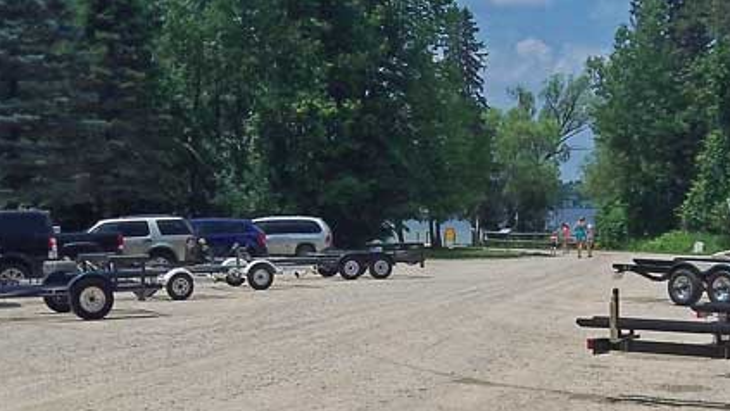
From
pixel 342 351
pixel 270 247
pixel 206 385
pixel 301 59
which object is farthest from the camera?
pixel 301 59

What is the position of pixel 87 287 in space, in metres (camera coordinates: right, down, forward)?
(-4.94, 1.48, 22.63)

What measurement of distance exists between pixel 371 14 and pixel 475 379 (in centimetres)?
5012

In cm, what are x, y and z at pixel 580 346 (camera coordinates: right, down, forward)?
(312, 203, 1775)

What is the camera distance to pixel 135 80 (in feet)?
179

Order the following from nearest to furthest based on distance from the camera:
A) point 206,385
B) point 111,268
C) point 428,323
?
point 206,385 < point 428,323 < point 111,268

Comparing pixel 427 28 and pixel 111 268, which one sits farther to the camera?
pixel 427 28

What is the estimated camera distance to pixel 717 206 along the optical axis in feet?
244

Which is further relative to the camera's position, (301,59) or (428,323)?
(301,59)

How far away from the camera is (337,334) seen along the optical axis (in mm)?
19182

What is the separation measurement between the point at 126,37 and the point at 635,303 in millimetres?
34130

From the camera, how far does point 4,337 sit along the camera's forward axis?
19.3 metres

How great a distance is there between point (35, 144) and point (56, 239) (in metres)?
16.8

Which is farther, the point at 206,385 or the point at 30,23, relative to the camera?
the point at 30,23

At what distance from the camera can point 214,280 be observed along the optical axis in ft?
115

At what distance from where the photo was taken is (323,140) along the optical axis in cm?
5932

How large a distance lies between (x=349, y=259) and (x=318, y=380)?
72.8 ft

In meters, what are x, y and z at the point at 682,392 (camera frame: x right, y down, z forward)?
(3.42, 2.02, 13.13)

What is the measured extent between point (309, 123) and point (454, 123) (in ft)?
35.1

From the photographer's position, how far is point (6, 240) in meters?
29.7

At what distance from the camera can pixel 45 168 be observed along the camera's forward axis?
47.1 metres

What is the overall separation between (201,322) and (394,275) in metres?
18.6

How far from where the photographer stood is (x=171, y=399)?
41.8 feet
